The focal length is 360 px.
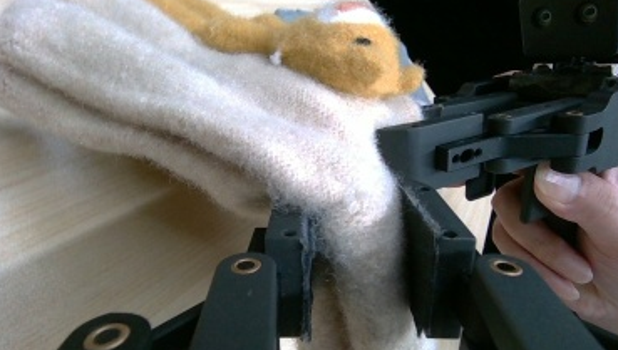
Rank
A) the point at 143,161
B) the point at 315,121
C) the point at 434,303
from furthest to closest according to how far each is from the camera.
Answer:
the point at 143,161 > the point at 315,121 > the point at 434,303

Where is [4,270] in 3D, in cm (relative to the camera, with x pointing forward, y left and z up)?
(10.7, 8.8, -2.8)

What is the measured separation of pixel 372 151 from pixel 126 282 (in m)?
0.096

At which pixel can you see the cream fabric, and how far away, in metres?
[218,143], 0.080 metres

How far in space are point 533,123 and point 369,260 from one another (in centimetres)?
9.1

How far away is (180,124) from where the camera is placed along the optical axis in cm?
8.1

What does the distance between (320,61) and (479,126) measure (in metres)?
0.068

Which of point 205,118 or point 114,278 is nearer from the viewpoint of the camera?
point 205,118

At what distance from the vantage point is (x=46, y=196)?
0.404 ft

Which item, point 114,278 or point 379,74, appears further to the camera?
point 114,278

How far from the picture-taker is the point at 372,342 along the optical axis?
0.080 m

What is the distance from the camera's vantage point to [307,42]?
98 mm

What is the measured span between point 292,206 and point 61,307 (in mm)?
85

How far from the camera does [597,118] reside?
120 millimetres

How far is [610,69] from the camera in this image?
0.479 feet

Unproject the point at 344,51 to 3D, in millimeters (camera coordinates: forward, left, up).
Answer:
(95, -9, 32)

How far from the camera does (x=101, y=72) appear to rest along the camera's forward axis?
0.266 ft

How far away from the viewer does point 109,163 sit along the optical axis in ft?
0.468
